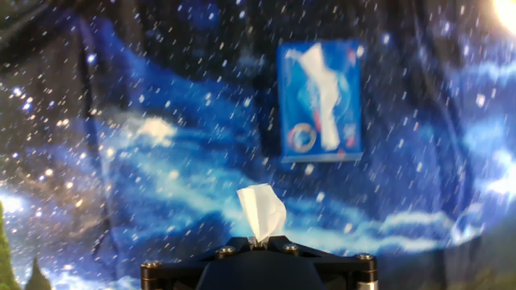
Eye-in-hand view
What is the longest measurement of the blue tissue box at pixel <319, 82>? I'd say 136 mm.
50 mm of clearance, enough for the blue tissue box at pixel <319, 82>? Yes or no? no
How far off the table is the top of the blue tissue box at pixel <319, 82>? Its top is 56 mm up.
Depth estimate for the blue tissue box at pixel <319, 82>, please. I'd estimate 415 mm.
